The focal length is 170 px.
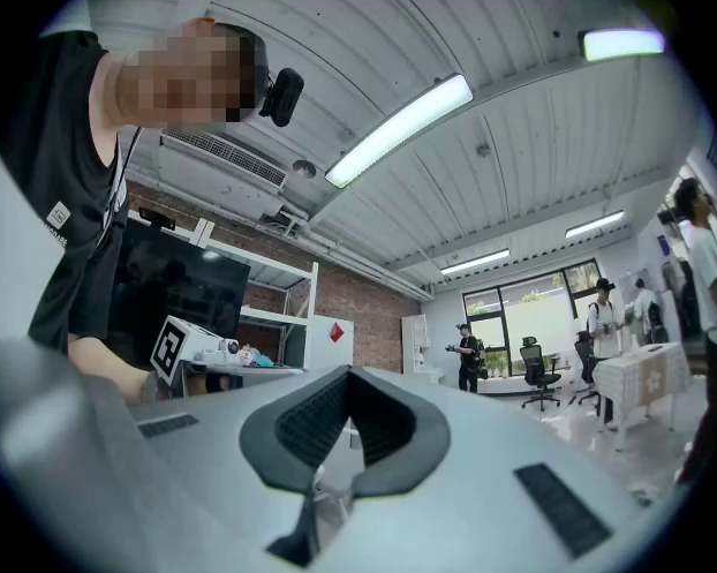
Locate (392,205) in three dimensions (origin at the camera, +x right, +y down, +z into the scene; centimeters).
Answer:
(39.9, -94.1, 190.5)

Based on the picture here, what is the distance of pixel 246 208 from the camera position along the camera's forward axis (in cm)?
145.7

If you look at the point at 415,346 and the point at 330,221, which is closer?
the point at 330,221

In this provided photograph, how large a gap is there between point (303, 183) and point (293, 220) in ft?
1.316

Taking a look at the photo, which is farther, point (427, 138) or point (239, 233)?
point (239, 233)

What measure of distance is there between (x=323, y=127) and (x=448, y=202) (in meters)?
1.535

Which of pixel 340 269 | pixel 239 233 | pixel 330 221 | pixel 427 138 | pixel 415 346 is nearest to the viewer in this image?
pixel 427 138

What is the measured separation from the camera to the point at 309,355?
1.246 m

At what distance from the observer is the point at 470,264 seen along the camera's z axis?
96.21 inches

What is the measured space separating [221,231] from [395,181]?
6.084 ft

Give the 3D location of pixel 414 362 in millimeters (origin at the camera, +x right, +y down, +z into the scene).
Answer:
(1047, 1421, 3027)

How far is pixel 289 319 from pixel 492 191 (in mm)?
2439

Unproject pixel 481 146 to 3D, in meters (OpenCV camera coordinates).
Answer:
(1.093, -1.229, 1.109)

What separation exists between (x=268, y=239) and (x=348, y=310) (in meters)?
1.454

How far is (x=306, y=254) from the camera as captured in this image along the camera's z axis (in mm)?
2197

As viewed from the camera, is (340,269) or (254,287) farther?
(340,269)

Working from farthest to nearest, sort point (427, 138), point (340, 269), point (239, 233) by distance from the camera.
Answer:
point (340, 269) → point (239, 233) → point (427, 138)

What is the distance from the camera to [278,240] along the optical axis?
194.3 cm

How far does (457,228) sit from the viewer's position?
222.9 cm

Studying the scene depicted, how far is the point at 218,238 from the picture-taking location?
1.426 meters

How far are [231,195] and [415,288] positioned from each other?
3.285 m

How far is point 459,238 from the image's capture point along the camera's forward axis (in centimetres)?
240.9

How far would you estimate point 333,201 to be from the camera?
162.1cm
